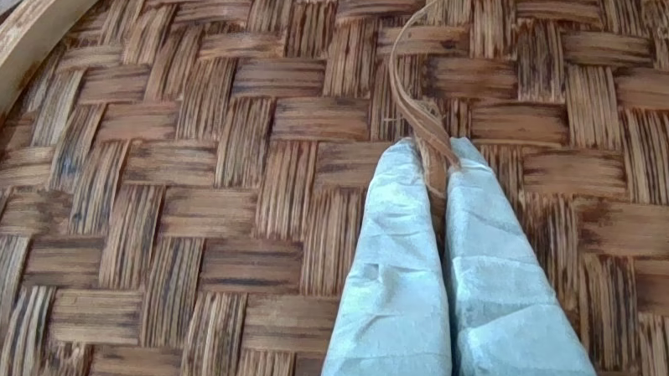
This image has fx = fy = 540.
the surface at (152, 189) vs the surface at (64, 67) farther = surface at (64, 67)
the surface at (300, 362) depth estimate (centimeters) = 13.2
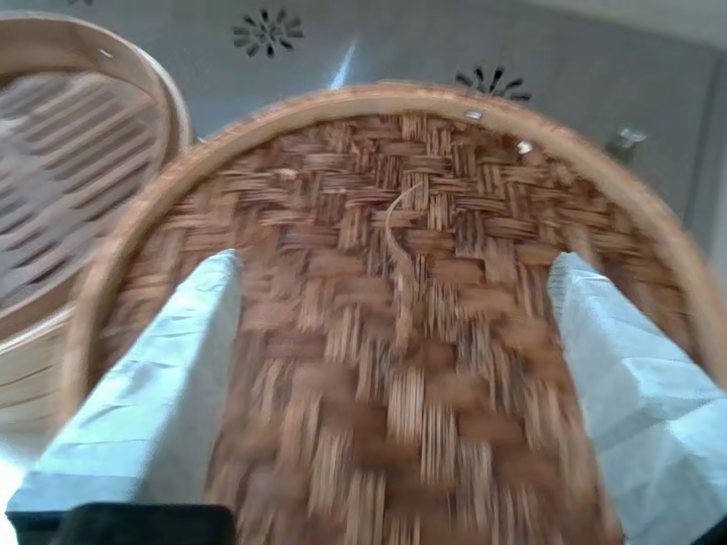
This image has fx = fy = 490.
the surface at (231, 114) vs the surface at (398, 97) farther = surface at (231, 114)
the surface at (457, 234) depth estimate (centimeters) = 22.8
